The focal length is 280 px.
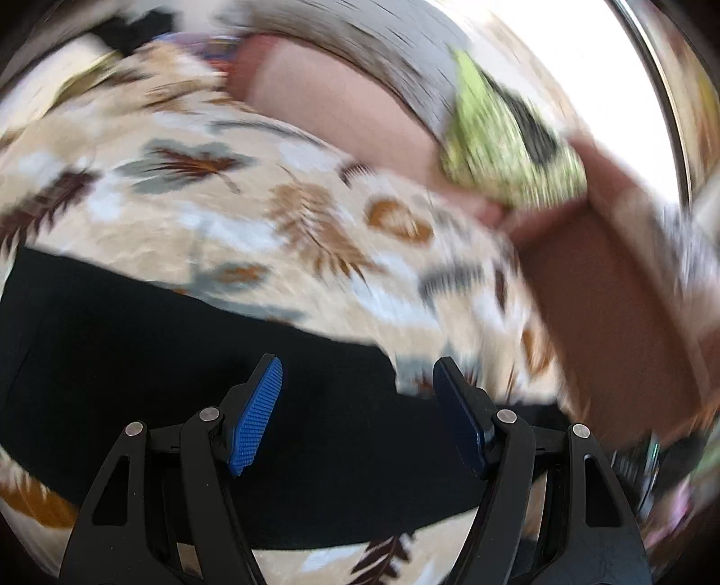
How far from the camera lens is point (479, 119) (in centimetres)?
46.8

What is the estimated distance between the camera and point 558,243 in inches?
27.02

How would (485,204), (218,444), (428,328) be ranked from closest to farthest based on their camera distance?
(218,444), (428,328), (485,204)

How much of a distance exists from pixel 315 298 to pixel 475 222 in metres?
0.592

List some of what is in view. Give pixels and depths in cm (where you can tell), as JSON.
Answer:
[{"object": "green patterned cushion", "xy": [504, 149], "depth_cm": 48.6}, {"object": "pink pillow", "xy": [342, 104], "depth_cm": 47.9}, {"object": "black pants", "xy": [180, 360]}]

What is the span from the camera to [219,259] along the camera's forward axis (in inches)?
7.88

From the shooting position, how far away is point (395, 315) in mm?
287

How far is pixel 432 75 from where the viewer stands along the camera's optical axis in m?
0.436

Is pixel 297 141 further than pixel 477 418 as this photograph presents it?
Yes

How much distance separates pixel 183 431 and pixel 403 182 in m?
0.601

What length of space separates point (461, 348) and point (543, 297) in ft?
1.790

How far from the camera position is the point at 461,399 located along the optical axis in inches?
3.44

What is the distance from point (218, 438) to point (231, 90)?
0.632m

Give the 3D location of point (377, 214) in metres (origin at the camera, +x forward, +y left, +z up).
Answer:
(0.399, -0.032, 0.118)

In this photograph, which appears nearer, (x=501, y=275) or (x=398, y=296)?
(x=398, y=296)

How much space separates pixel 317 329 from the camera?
226 mm

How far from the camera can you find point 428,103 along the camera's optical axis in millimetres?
481

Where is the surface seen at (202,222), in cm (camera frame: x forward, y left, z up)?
(20.6, 13.1, 6.2)
